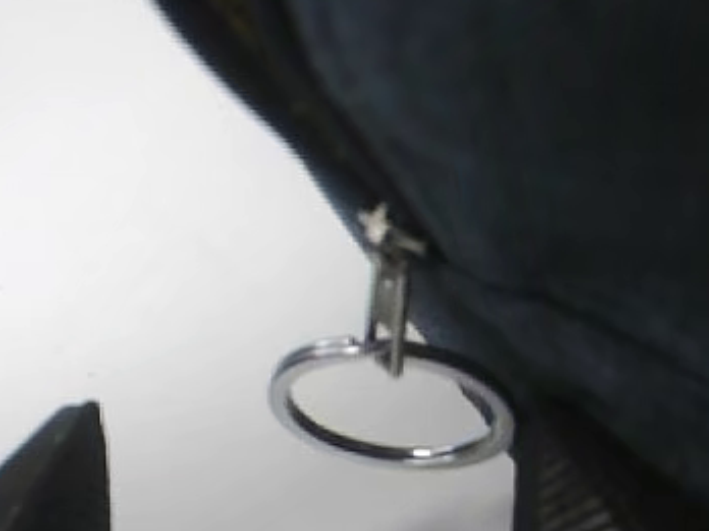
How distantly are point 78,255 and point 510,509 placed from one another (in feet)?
0.424

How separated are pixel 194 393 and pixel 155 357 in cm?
1.5

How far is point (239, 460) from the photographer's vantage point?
0.203m

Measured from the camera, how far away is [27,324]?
0.242m

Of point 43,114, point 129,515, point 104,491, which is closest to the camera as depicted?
point 104,491

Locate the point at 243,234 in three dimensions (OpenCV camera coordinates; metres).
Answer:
(-0.026, -0.007, 0.237)

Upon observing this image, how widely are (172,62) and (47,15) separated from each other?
61mm

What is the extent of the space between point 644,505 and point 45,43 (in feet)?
0.860

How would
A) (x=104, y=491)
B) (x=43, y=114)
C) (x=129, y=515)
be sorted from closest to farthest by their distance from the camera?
(x=104, y=491) → (x=129, y=515) → (x=43, y=114)

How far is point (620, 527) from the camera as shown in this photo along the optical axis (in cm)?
8.9

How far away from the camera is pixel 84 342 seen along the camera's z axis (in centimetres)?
23.3

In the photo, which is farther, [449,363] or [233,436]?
[233,436]

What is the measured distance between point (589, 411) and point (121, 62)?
0.700ft

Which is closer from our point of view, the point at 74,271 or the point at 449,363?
the point at 449,363

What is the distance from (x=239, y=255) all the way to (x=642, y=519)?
15.5cm

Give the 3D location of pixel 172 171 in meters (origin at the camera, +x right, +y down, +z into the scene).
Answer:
(-0.047, -0.024, 0.257)

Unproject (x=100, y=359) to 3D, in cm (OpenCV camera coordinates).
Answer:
(-5.9, 2.2, 22.9)

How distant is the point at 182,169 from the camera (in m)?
0.256

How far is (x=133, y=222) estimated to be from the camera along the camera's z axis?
0.824 feet

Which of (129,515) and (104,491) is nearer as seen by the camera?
(104,491)

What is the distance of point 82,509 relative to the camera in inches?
4.06

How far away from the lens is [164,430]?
213 mm

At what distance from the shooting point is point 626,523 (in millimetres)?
89
